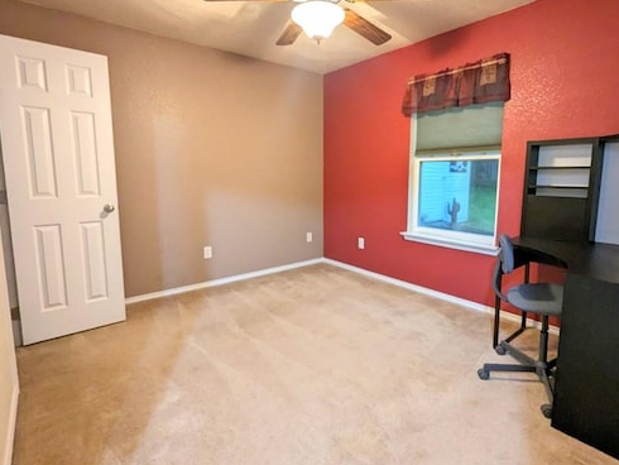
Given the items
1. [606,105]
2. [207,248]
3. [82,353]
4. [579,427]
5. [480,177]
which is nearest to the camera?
[579,427]

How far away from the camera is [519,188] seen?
2611 mm

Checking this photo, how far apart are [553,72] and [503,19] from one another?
1.97ft

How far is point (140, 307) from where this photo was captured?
322 cm

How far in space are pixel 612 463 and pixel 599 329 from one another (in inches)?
21.8

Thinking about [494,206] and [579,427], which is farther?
[494,206]

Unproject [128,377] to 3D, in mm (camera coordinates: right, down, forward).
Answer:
(-1076, 854, 2175)

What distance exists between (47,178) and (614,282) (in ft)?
11.3

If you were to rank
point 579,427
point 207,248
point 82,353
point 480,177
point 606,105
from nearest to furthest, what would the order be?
point 579,427 < point 606,105 < point 82,353 < point 480,177 < point 207,248

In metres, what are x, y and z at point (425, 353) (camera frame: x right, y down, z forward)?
(0.79, 0.81, 2.34)

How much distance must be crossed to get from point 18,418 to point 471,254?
3194mm

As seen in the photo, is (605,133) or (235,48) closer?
(605,133)

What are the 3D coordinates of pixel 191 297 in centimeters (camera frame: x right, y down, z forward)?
(-113, 61, 344)

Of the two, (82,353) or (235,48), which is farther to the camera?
(235,48)

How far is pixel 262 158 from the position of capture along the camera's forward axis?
3.89m

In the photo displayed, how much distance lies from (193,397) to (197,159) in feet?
7.46

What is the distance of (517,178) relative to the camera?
2612 millimetres

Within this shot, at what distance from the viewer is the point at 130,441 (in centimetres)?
168

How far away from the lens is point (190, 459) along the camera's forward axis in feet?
5.17

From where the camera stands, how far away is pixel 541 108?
241 cm

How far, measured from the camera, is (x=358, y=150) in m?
3.91

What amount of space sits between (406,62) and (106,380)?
3.51 m

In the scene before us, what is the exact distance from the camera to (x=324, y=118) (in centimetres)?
428
